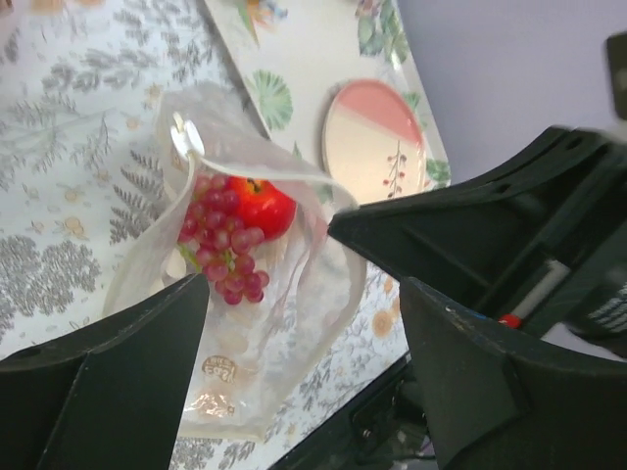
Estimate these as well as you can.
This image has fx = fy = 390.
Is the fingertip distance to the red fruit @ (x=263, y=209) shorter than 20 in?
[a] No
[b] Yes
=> [b] Yes
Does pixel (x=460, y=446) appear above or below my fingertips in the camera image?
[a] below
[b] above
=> [a] below
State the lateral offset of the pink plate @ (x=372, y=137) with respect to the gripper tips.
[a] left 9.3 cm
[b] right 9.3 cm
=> [b] right 9.3 cm
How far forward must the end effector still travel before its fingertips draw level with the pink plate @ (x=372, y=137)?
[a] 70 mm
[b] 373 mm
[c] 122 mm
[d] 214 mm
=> [b] 373 mm
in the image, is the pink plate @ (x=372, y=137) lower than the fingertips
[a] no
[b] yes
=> [a] no
